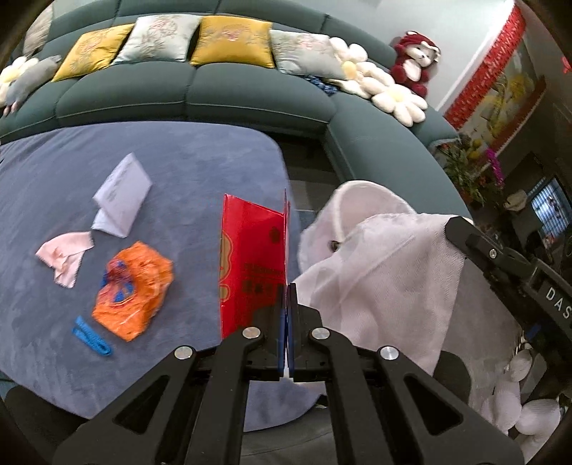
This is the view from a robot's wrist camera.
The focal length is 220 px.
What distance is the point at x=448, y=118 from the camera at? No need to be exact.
It's about 133 cm away.
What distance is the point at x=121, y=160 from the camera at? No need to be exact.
It's about 33 cm away.
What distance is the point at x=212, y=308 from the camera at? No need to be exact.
It's about 26 cm away.
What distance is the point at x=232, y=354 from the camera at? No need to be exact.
It's about 6 cm away.
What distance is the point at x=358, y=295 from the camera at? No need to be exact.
It's about 14 cm away.
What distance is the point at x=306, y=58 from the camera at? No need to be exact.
It's about 93 cm away.
